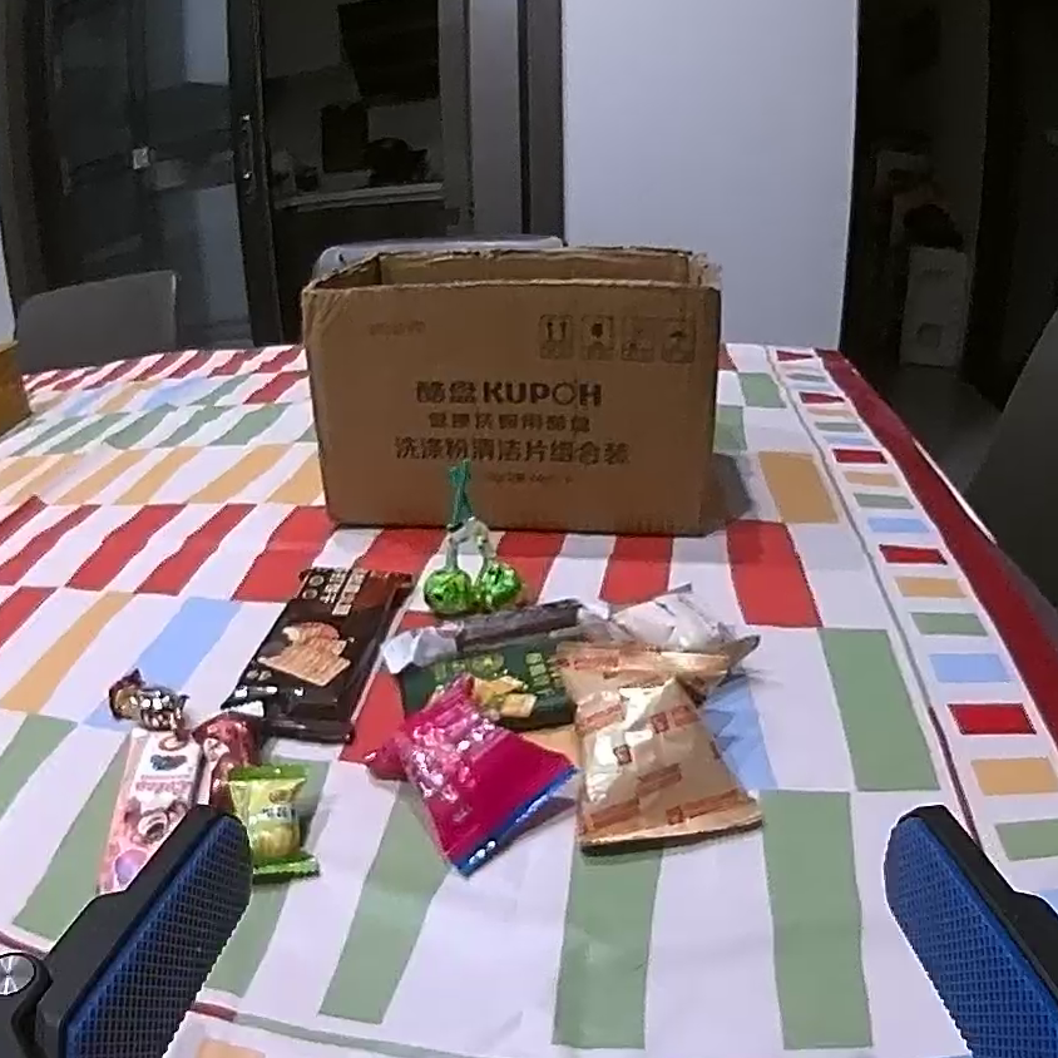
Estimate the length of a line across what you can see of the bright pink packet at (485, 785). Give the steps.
Actual size ≈ 5.9 cm
Opposite edges: (418, 711), (523, 828)
Size in pixels = √((523 - 418)² + (828 - 711)²) = 157 px
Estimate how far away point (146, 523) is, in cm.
48.7
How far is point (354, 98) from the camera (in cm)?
319.7
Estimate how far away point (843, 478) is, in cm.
52.6
